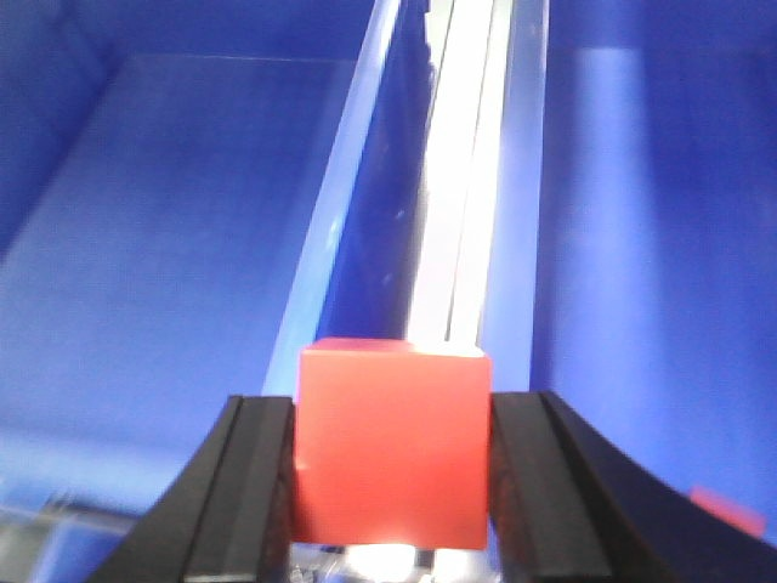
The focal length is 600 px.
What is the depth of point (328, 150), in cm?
50.9
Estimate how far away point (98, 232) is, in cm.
48.5
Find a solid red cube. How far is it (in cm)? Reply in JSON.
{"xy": [392, 430], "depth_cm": 10.0}
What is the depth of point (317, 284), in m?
0.253
